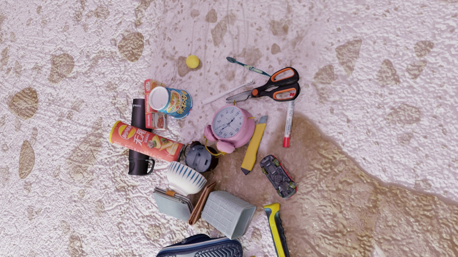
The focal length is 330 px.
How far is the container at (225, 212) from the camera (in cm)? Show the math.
Edge pixels: (205, 203), (248, 225)
Real span parallel to the image plane ≈ 13.2 cm
Apparent span = √((248 − 205)² + (225 − 203)²) = 48 px
Distance = focal length × real span ÷ apparent span = 330 × 13.2 ÷ 48 = 90.8 cm
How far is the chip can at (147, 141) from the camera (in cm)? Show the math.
Edge pixels: (111, 129), (180, 155)
Real span parallel to the image plane ≈ 22.2 cm
Apparent span = √((180 − 111)² + (155 − 129)²) = 74 px
Distance = focal length × real span ÷ apparent span = 330 × 22.2 ÷ 74 = 99.0 cm
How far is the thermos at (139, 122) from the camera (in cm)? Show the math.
Edge pixels: (142, 98), (140, 175)
Real span parallel to the image plane ≈ 24.7 cm
Apparent span = √((142 − 140)² + (175 − 98)²) = 77 px
Distance = focal length × real span ÷ apparent span = 330 × 24.7 ÷ 77 = 105.9 cm
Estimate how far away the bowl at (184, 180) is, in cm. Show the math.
Edge pixels: (167, 169), (202, 189)
Real span parallel to the image plane ≈ 11.3 cm
Apparent span = √((202 − 167)² + (189 − 169)²) = 40 px
Distance = focal length × real span ÷ apparent span = 330 × 11.3 ÷ 40 = 93.2 cm
